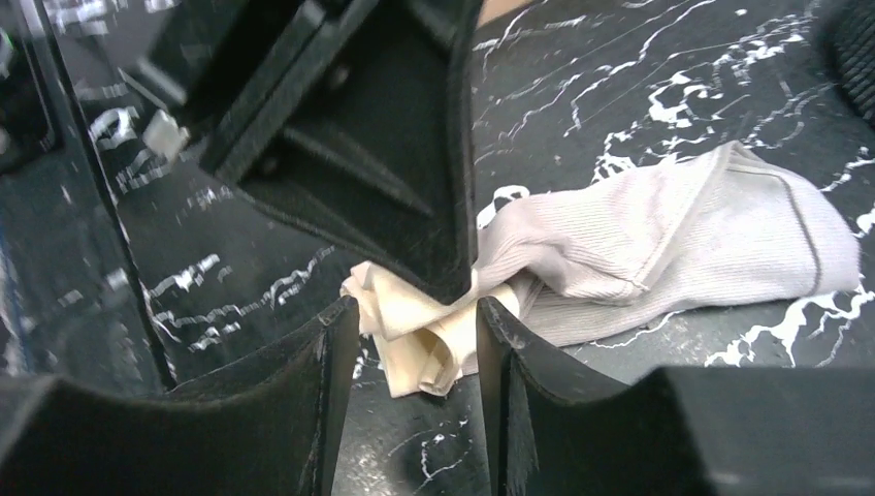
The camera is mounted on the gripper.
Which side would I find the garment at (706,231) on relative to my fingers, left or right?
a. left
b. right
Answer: b.
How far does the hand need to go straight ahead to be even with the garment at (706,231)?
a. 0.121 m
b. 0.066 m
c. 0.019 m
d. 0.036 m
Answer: b.
